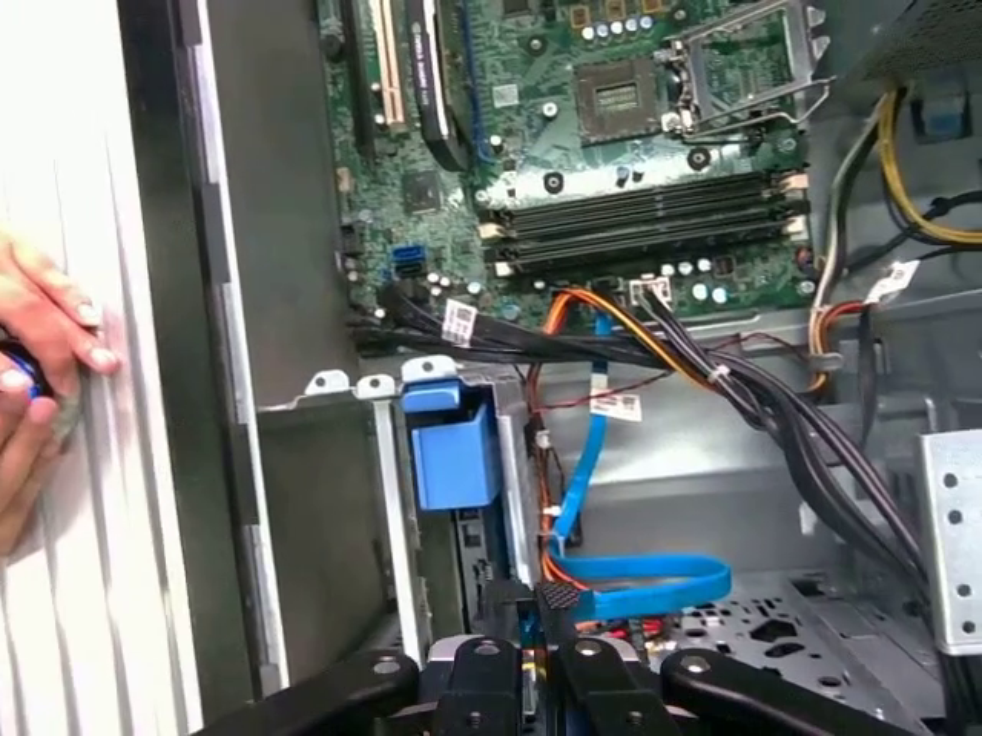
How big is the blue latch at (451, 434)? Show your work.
Real size ≈ 4.0 cm
Opposite edges: (443, 381), (464, 508)
Size in pixels = √((464 − 443)² + (508 − 381)²) = 129 px
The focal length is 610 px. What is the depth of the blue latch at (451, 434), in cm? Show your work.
Depth = focal length × real size / size in pixels = 610 × 4.0 / 129 = 18.9 cm
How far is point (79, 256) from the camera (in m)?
0.394
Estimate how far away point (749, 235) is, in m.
0.297
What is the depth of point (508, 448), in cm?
19.9
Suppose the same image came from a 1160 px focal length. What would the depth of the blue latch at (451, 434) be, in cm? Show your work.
Depth = focal length × real size / size in pixels = 1160 × 4.0 / 129 = 36.0 cm
